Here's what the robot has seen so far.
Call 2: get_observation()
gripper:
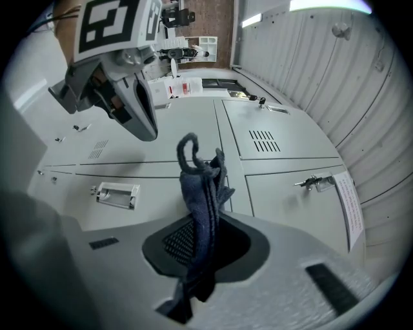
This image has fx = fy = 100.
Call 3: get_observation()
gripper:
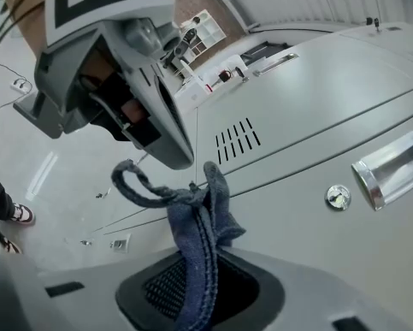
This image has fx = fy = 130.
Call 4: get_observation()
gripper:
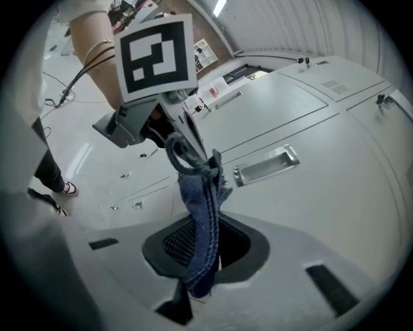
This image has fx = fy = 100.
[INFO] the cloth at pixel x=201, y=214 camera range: 8.0 cm
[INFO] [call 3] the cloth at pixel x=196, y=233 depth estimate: 8.0 cm
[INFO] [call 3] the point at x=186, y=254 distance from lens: 7.3 cm
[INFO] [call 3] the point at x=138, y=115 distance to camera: 7.8 cm
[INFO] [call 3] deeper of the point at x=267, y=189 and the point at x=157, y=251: The point at x=157, y=251
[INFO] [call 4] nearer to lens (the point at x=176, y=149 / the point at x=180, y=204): The point at x=176, y=149
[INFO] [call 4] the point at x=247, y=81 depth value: 183.6 cm
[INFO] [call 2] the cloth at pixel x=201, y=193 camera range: 9.0 cm
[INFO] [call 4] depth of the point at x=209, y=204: 8.5 cm
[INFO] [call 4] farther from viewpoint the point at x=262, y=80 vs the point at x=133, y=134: The point at x=262, y=80
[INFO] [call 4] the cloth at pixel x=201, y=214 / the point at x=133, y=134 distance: 9.9 cm
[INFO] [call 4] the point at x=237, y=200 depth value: 14.4 cm
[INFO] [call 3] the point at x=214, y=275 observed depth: 6.5 cm
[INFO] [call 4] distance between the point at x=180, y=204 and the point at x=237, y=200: 13.2 cm
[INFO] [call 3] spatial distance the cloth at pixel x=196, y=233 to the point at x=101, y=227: 52.6 cm
